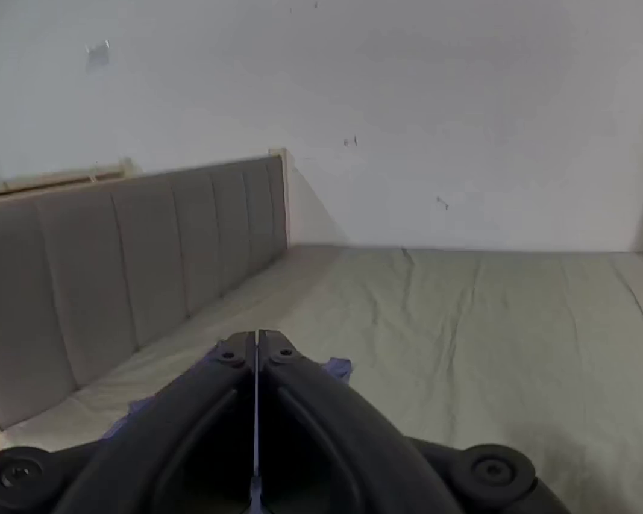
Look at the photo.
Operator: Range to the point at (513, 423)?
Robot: 43.0 centimeters
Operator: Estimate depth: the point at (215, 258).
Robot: 83.5 centimeters
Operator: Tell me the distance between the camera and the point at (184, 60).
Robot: 123.6 centimeters
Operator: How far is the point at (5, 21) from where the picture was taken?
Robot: 148.3 centimeters
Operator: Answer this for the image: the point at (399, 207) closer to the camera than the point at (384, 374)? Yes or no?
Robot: no
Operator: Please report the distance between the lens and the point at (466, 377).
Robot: 54.9 centimeters
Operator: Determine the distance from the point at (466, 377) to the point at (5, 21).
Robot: 365.0 centimeters
